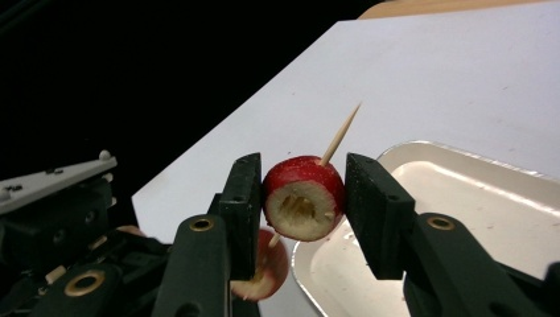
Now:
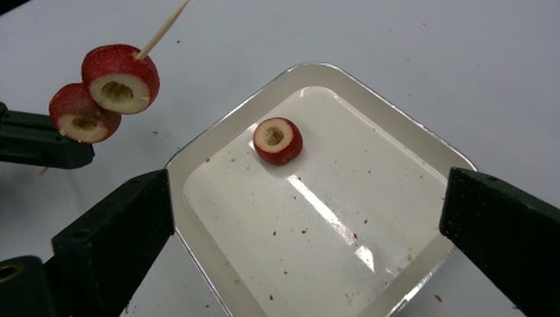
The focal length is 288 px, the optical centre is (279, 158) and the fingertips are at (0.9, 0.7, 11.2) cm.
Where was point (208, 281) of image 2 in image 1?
out of view
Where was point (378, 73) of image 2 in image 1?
[470, 138]
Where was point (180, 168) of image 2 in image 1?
[305, 251]
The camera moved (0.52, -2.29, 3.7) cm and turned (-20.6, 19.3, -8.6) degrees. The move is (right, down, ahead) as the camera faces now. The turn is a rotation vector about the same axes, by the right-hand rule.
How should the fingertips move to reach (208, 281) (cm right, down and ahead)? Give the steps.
In image 1: out of view, so can't triangulate
Estimated depth ≈ 15.2 cm
Right of the camera = (x − centre x) × depth / focal length = (208 − 279) × 15.2 / 288 = -3.7 cm
Down from the camera = (y − centre y) × depth / focal length = (281 − 158) × 15.2 / 288 = 6.5 cm
From the fingertips = (right, down, depth) − fingertips = (-3.7, 6.5, 15.2) − (0.9, 0.7, 11.2) = (-4.6, 5.8, 4.0) cm
Is that point where the fingertips would close? no
